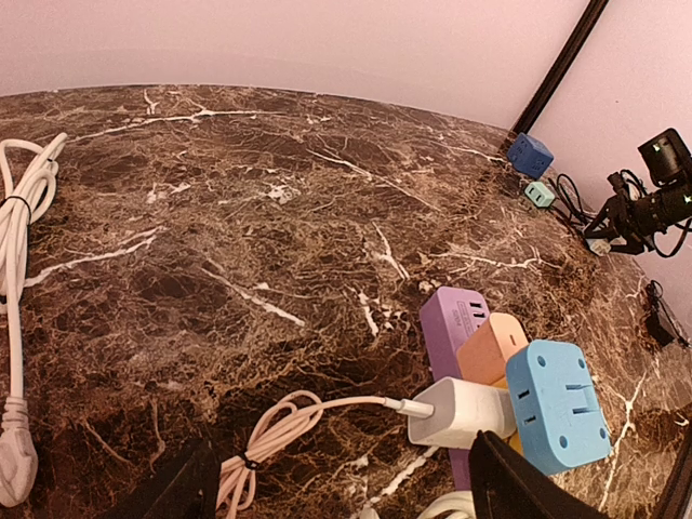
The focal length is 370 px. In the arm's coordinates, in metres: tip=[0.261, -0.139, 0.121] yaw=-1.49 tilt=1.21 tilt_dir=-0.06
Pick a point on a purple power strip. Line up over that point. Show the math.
Purple power strip: pixel (452, 314)
Going straight down, the gripper lands at: (270, 500)
Error right in the picture ≈ 0.119 m
Error up in the picture ≈ 0.133 m
Picture right, in the arm's axes = (cos(yaw), sin(yaw)) = (cos(-1.49), sin(-1.49)) = (0.081, -0.997)
Picture up, in the arm's axes = (-sin(yaw), cos(yaw)) = (0.997, 0.081)
Move = error right × picture right + error up × picture up = 0.119 × (0.081, -0.997) + 0.133 × (0.997, 0.081) = (0.142, -0.108) m
New position = tip + move = (0.261, -0.139) + (0.142, -0.108) = (0.403, -0.247) m
Distance to move = √(0.142² + (-0.108)²) = 0.178 m
Lined up before the move (within 0.02 m)? 0.178 ≥ 0.02, so no
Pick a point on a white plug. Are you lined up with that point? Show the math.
White plug: pixel (469, 408)
Going straight down, the gripper lands at: (270, 500)
Error right in the picture ≈ 0.074 m
Error up in the picture ≈ 0.034 m
Picture right, in the arm's axes = (cos(yaw), sin(yaw)) = (cos(-1.49), sin(-1.49)) = (0.081, -0.997)
Picture up, in the arm's axes = (-sin(yaw), cos(yaw)) = (0.997, 0.081)
Move = error right × picture right + error up × picture up = 0.074 × (0.081, -0.997) + 0.034 × (0.997, 0.081) = (0.040, -0.071) m
New position = tip + move = (0.261, -0.139) + (0.040, -0.071) = (0.301, -0.210) m
Distance to move = √(0.040² + (-0.071)²) = 0.081 m
Lined up (within 0.02 m)? 0.081 ≥ 0.02, so no
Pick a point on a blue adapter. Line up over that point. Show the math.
Blue adapter: pixel (560, 424)
Going straight down, the gripper lands at: (270, 500)
Error right in the picture ≈ 0.104 m
Error up in the picture ≈ 0.015 m
Picture right, in the arm's axes = (cos(yaw), sin(yaw)) = (cos(-1.49), sin(-1.49)) = (0.081, -0.997)
Picture up, in the arm's axes = (-sin(yaw), cos(yaw)) = (0.997, 0.081)
Move = error right × picture right + error up × picture up = 0.104 × (0.081, -0.997) + 0.015 × (0.997, 0.081) = (0.023, -0.102) m
New position = tip + move = (0.261, -0.139) + (0.023, -0.102) = (0.284, -0.241) m
Distance to move = √(0.023² + (-0.102)²) = 0.105 m
Lined up before the move (within 0.02 m)? 0.105 ≥ 0.02, so no
